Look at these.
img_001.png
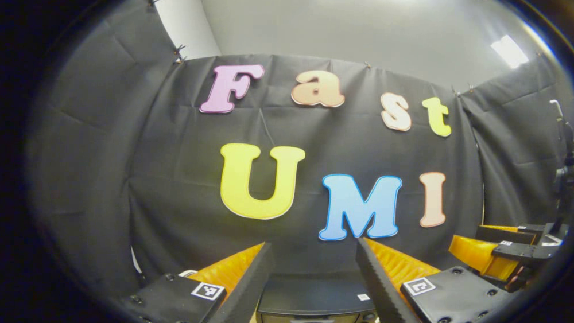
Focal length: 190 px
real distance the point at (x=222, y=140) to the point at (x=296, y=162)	34.6cm
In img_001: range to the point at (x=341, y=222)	67.3cm
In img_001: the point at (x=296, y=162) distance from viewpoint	75.5cm
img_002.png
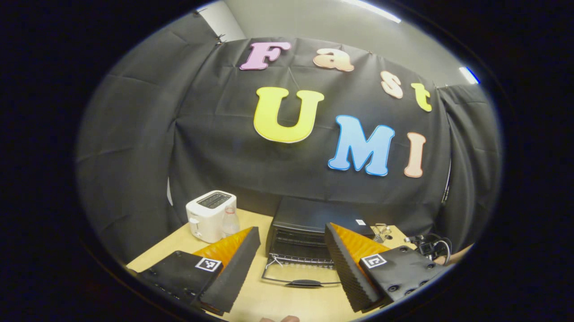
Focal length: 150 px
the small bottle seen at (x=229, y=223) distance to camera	40.2cm
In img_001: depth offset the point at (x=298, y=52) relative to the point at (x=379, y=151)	138.5cm
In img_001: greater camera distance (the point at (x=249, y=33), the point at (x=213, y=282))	the point at (x=249, y=33)
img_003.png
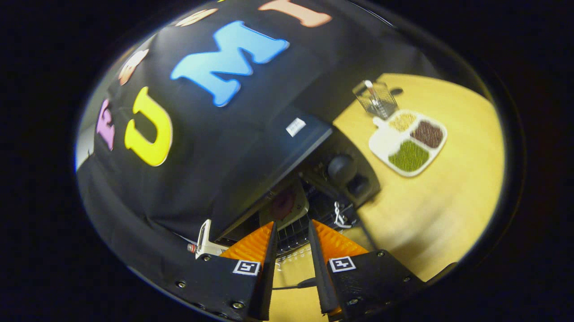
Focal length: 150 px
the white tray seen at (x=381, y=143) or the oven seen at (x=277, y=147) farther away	the white tray
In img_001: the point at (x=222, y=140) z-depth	78.4cm
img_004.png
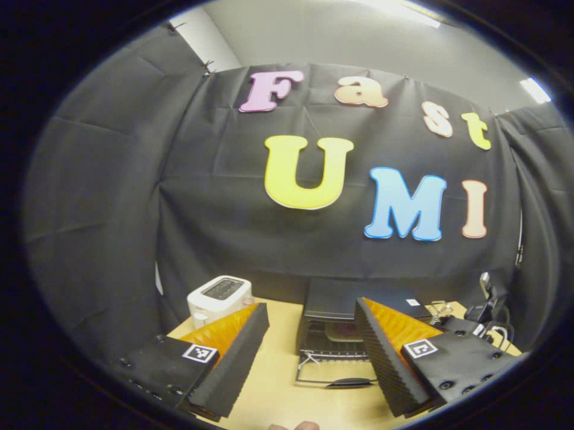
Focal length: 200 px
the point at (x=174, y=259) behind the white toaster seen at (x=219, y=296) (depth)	30.1cm
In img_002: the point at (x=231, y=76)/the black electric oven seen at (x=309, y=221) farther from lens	the point at (x=231, y=76)
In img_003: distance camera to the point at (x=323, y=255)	7.5cm
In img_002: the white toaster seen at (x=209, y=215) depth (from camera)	41.4cm
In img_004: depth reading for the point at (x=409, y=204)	66.1cm
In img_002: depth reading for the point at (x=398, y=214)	68.7cm
